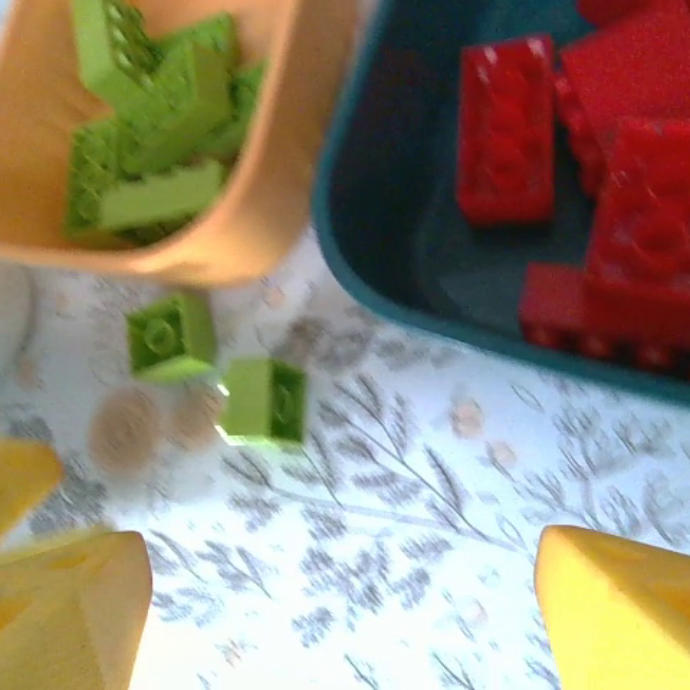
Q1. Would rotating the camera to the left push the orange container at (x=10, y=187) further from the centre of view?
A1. no

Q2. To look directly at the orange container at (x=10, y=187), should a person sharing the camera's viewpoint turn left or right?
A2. left

